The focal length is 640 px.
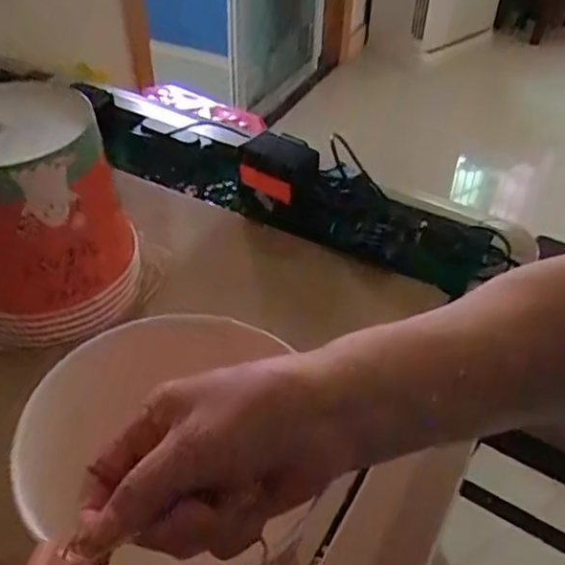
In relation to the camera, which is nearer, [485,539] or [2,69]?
[2,69]

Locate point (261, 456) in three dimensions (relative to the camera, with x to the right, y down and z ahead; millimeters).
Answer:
(-9, 77, 282)

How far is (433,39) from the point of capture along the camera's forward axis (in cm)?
246.7

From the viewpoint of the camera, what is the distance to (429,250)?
61.6 centimetres

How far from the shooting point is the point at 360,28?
2351 mm

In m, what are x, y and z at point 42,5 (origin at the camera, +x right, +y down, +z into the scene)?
(-0.562, -0.649, 1.494)

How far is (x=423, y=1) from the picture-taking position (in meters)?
2.108

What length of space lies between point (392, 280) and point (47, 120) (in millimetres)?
342

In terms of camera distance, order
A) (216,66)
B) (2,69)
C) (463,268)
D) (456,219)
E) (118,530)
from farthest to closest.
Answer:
(216,66) > (2,69) > (456,219) > (463,268) > (118,530)

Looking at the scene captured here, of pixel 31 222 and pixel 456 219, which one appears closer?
pixel 31 222

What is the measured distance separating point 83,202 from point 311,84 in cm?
238.4

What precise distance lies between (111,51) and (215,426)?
1473mm

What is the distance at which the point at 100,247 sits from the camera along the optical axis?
20.42 inches

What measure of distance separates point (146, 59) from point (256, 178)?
1.046m

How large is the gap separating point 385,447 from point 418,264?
0.342 meters

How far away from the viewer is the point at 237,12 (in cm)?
235.5

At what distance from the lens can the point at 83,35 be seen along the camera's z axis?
154.3 centimetres

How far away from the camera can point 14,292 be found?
50.5 centimetres

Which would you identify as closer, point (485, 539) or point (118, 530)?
point (118, 530)

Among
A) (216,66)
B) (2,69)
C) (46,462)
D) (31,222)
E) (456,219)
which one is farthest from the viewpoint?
(216,66)

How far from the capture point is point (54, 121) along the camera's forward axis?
1.672ft

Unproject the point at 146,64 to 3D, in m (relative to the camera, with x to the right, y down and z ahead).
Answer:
(-0.337, -0.537, 1.576)

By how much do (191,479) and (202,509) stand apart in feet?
0.053
